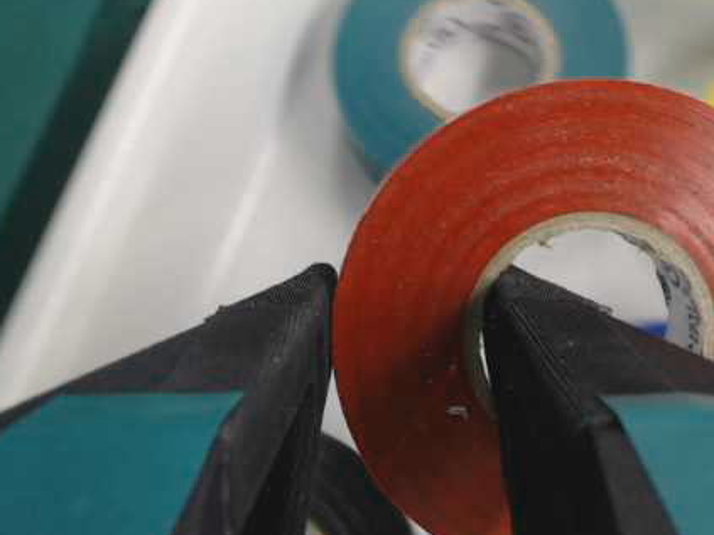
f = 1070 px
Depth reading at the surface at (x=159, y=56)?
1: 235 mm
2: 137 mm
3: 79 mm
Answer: 1
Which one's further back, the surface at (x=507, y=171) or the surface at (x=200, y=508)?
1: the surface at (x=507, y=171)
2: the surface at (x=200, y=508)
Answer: 1
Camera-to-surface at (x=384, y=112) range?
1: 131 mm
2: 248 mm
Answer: 2
